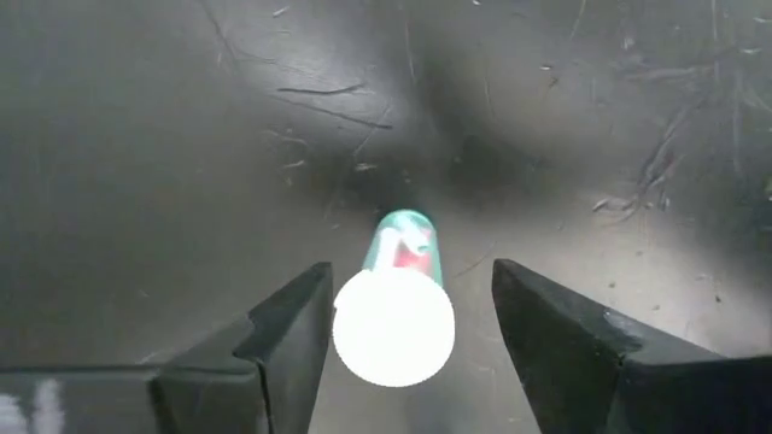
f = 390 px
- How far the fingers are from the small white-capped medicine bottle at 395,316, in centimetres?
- 1.9 centimetres
